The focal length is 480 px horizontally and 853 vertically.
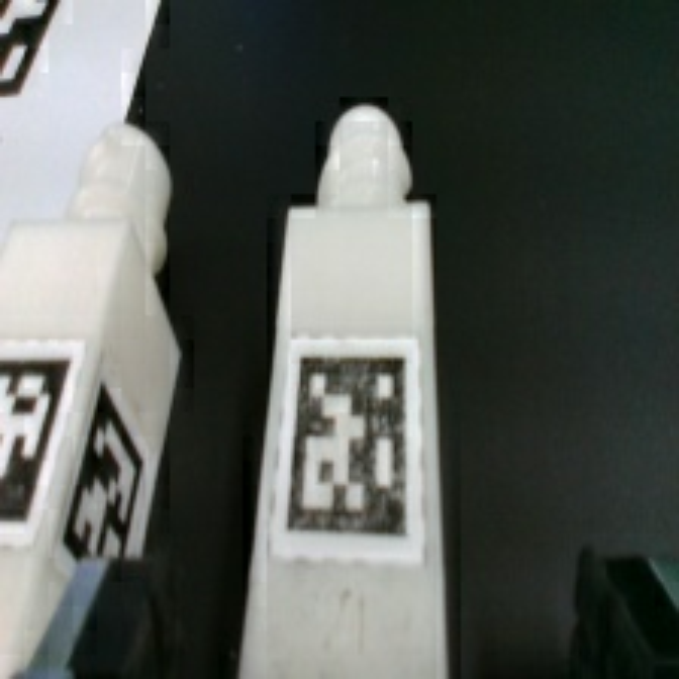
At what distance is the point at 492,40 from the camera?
0.160m

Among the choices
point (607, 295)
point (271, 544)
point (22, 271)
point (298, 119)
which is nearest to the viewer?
point (271, 544)

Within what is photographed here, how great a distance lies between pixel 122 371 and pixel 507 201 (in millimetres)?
102

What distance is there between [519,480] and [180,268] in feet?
0.313

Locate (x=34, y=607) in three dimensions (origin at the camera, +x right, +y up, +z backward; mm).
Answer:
(-49, -24, -76)

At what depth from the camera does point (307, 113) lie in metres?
0.155

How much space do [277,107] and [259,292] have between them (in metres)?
0.044

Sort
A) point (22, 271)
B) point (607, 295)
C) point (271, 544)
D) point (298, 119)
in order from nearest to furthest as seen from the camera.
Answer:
point (271, 544)
point (22, 271)
point (607, 295)
point (298, 119)

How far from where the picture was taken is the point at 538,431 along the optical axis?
0.364ft

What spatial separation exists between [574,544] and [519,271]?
4.3 centimetres

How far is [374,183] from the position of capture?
0.360ft

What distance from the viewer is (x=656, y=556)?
99 mm

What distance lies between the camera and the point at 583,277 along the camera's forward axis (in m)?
0.125

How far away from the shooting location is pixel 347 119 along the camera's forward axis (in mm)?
121

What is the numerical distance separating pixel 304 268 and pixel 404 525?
0.035 m

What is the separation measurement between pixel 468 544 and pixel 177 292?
86mm

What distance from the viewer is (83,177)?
0.387 ft

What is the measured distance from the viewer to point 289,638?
0.220 feet

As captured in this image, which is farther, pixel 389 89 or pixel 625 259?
pixel 389 89

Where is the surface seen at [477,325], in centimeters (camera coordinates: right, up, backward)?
(3.4, 0.1, -12.2)

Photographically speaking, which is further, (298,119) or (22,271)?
(298,119)

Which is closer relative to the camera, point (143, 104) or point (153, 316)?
point (153, 316)

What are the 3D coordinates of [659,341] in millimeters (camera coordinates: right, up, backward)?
(76, -1, -116)
